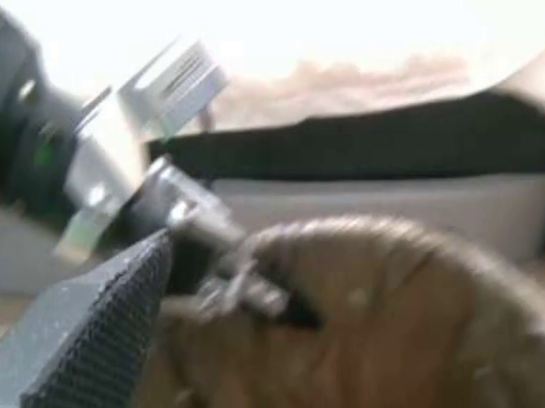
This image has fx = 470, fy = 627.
point-to-point distance the spot at pixel (366, 152)–the spot at pixel (470, 150) (cm): 23.4
the spot at pixel (402, 2) camera distance (cm): 72.0
the spot at pixel (470, 150) range from camera (cm): 90.9
the spot at pixel (366, 152) depth value (cm): 85.0
farther from camera (the spot at pixel (264, 101) vs the spot at pixel (461, 186)): spot at pixel (461, 186)
